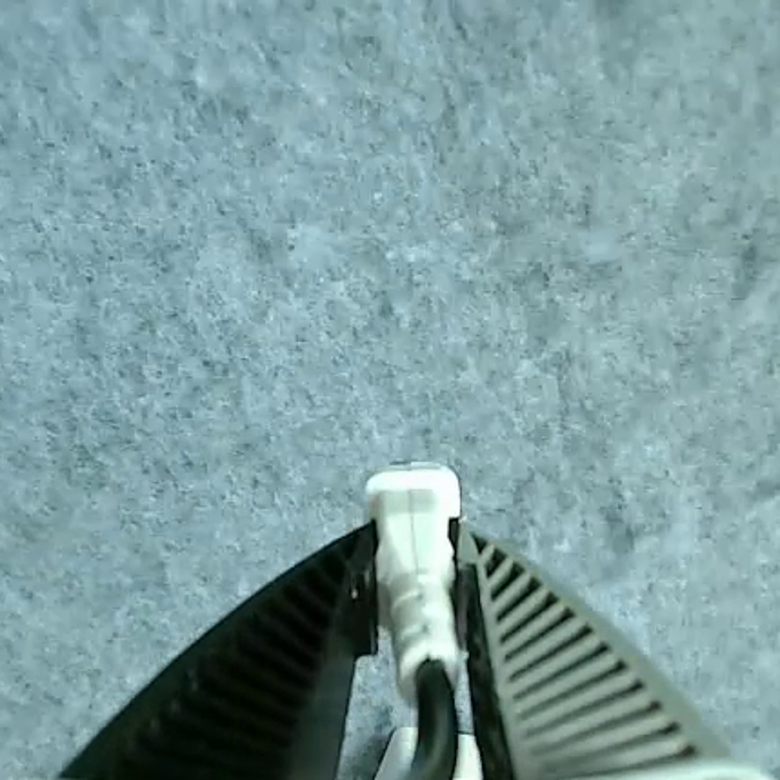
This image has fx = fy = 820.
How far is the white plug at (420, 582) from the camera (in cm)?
13.3
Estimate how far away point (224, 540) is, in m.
0.206
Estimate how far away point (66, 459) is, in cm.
19.2
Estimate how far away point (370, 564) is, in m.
0.128
